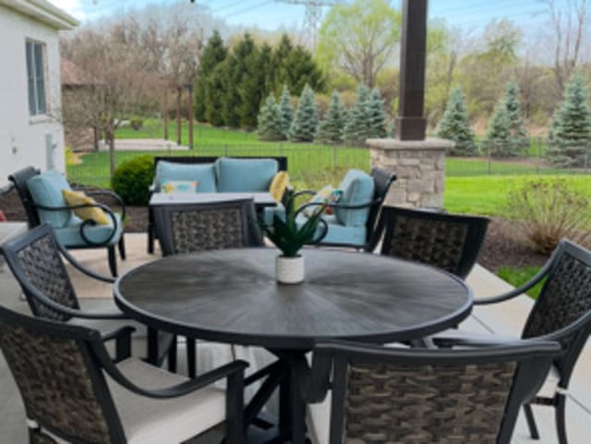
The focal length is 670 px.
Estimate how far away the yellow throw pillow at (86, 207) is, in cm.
537.5
